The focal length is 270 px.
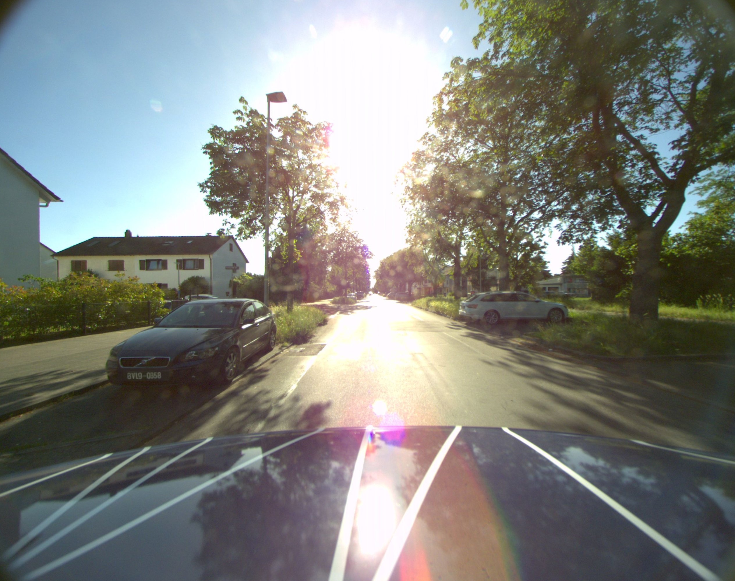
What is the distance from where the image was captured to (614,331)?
25.4 ft

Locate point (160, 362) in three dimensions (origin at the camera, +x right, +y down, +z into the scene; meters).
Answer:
(-3.01, 1.04, 3.87)

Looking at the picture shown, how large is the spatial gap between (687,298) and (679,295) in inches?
15.3

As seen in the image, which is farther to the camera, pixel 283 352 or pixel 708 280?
pixel 708 280

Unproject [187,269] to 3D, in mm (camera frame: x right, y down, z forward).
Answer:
(-20871, -2383, 30878)

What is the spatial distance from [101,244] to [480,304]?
44315 millimetres

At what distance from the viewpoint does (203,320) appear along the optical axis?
20.2 ft

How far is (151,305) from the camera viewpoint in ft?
38.4

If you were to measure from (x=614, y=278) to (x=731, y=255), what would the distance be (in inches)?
257

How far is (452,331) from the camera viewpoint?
451 inches

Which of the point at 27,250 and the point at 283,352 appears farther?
the point at 27,250

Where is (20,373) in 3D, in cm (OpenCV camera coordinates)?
(-682, 163, 524)

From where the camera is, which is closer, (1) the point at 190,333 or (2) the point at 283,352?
(1) the point at 190,333

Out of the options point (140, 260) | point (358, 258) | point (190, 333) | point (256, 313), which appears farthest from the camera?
point (358, 258)

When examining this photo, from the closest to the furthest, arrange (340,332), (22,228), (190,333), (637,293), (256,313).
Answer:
(190,333) → (256,313) → (637,293) → (340,332) → (22,228)

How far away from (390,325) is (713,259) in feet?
50.5

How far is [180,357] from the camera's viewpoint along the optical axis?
405cm

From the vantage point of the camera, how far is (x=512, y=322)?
12083 millimetres

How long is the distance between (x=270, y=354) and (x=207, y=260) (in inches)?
1144

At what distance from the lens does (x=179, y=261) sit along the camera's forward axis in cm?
3086

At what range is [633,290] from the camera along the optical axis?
7.40 meters

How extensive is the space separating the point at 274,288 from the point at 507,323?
23.1 metres

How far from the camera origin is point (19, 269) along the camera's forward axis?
12.6 meters
